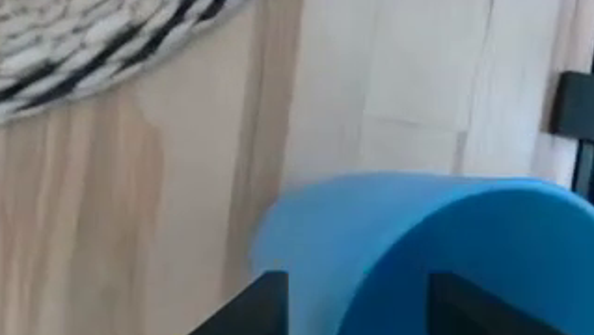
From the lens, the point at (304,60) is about 20.9cm away.
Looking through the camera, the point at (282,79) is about 20.8cm away.
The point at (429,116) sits 22.8cm from the camera.
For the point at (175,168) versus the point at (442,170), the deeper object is the point at (442,170).
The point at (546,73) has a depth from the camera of 24.3cm.
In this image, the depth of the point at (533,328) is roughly 7.9cm.
